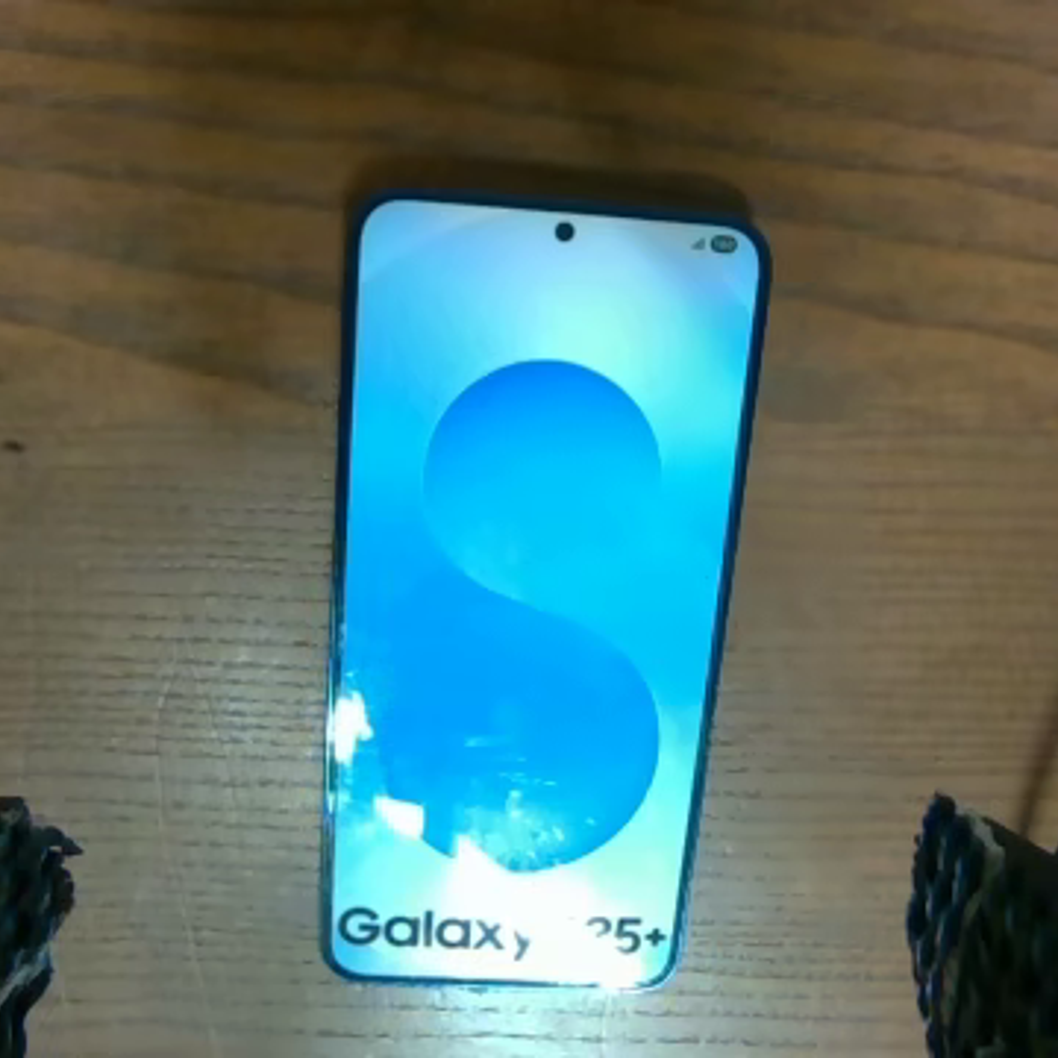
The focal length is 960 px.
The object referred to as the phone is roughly 15.4 centimeters long.
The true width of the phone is 7.4 centimeters.
